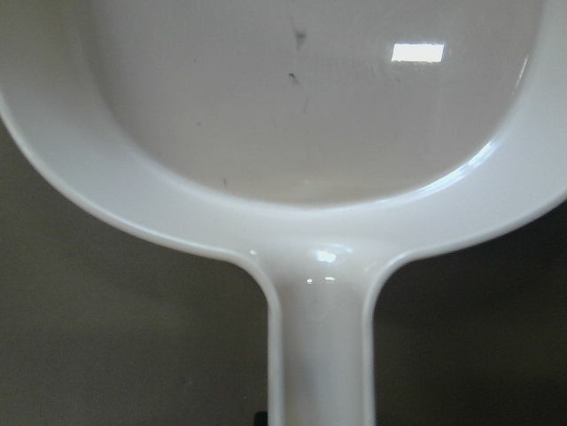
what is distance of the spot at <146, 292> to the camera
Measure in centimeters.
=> 21.2 centimeters
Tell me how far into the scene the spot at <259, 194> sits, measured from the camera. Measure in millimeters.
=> 182 millimeters
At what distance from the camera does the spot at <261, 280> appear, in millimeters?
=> 134 millimeters
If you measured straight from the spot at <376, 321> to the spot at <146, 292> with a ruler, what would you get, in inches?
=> 4.7 inches
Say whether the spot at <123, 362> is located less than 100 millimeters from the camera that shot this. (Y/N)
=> N
